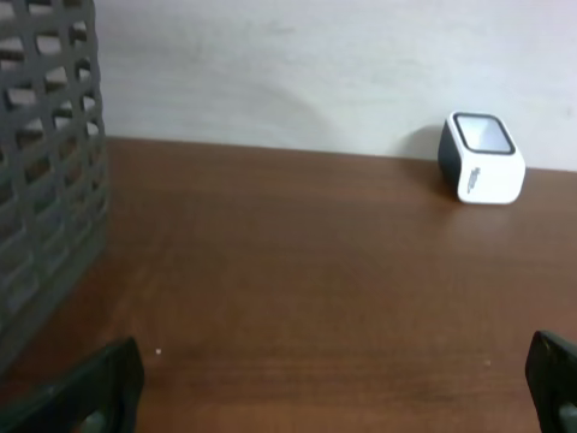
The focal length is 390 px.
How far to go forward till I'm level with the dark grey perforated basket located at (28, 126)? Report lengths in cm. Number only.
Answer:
15.4
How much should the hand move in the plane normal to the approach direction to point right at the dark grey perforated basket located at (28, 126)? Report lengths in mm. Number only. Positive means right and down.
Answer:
[-180, -21]
